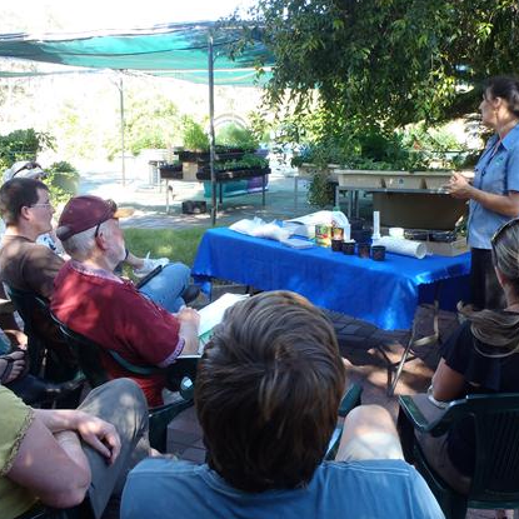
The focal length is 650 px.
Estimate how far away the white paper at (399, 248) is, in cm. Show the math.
Endpoints: (373, 240), (427, 251)
True size: about 33.7 cm
Size in pixels = sqrt((427 - 373)^2 + (251 - 240)^2) = 55 px
Depth = focal length * true size / size in pixels = 650 * 33.7 / 55 = 398.3 cm
